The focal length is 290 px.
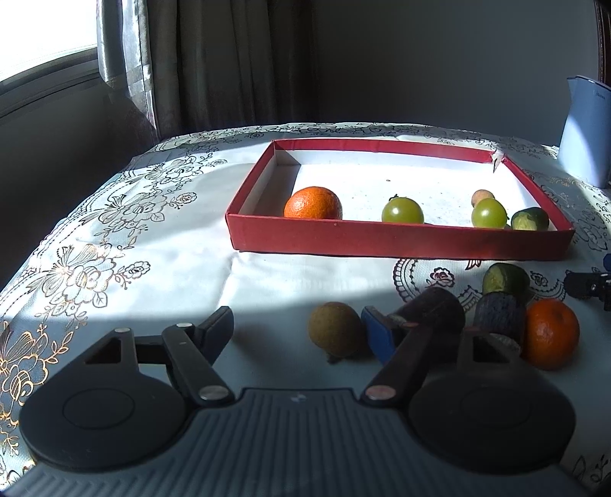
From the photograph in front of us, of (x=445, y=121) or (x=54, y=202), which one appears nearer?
(x=54, y=202)

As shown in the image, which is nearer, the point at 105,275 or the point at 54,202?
the point at 105,275

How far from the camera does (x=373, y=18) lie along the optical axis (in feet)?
2.992

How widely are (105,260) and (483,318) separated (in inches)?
11.77

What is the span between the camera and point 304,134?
1.591 feet

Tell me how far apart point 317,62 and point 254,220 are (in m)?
1.205

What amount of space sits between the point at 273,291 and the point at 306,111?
117.8cm

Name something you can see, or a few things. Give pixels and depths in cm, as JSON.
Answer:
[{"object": "small brown fruit", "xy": [335, 335], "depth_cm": 13.7}]

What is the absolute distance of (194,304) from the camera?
7.15 inches

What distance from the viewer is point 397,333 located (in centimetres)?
10.1

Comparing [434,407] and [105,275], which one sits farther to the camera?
[105,275]

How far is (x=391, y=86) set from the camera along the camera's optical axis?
1065 mm

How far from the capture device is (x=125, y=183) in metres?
0.382

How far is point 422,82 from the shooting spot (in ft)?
3.323

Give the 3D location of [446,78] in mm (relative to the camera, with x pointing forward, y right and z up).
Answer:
(964, 651, 711)

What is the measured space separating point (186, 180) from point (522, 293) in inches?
15.21

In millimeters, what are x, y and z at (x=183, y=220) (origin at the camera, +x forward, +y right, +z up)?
(269, -115, 22)

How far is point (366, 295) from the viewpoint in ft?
0.597
